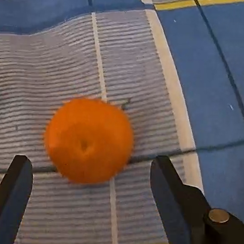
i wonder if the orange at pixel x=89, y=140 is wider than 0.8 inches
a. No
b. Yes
b.
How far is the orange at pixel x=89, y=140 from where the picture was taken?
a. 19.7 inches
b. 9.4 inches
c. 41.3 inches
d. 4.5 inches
d.
